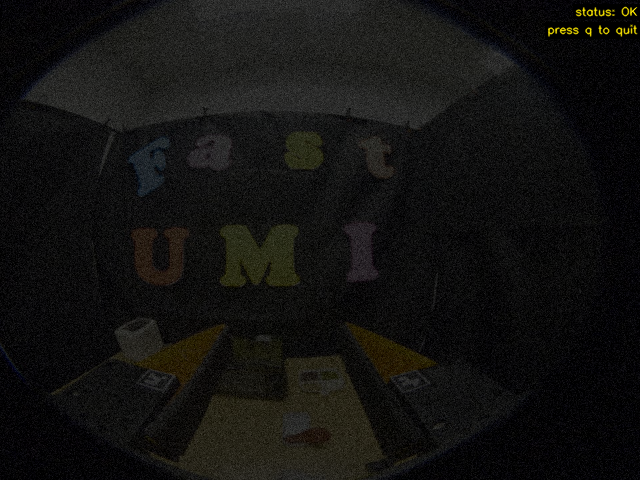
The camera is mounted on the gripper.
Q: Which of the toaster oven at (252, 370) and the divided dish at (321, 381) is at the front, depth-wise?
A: The toaster oven, by the look of it.
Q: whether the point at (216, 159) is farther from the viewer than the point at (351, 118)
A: no
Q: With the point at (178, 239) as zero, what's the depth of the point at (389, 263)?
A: by 6.4 inches
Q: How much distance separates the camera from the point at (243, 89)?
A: It's roughly 38.3 inches from the lens.
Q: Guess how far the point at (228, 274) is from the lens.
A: Around 34.2 inches.
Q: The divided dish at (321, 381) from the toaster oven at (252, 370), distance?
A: My estimate is 12.0 inches.
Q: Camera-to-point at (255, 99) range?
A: The camera is 38.5 inches from the point at (255, 99).
